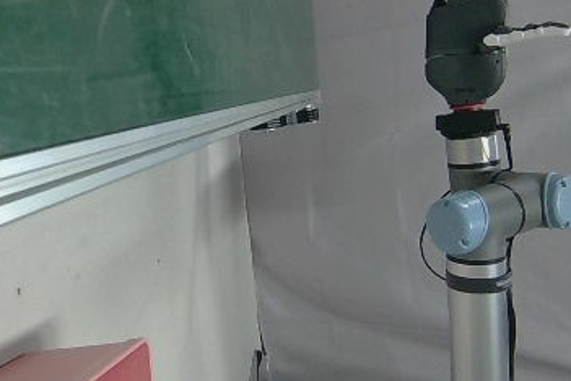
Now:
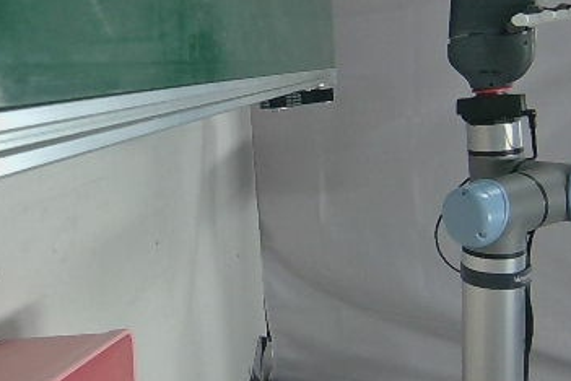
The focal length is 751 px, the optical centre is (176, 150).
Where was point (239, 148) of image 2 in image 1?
[230, 168]
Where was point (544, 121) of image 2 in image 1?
[518, 134]
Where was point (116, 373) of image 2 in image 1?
[134, 380]
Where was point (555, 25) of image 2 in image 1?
[524, 44]
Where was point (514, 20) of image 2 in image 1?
[486, 40]
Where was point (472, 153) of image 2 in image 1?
[452, 166]
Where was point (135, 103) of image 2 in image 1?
[165, 131]
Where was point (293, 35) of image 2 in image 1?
[283, 61]
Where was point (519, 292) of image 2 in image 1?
[502, 295]
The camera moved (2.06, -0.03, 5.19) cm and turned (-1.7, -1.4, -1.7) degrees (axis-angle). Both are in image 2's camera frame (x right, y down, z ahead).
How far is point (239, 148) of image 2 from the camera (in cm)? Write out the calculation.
Match in image 1: (230, 168)
Lens distortion: small
Corrected for the turn = (230, 168) rotated by (1.7, 1.4, 1.7) degrees = (248, 148)
Parallax in x = 248 − 239 = 9 px, too small to triangulate
Estimated depth ≈ 138.1 cm
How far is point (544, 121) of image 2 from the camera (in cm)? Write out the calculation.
Match in image 1: (518, 134)
Lens distortion: small
Corrected for the turn = (518, 134) rotated by (1.7, 1.4, 1.7) degrees = (541, 122)
Parallax in x = 541 − 544 = -3 px, too small to triangulate
Estimated depth ≈ 133.5 cm
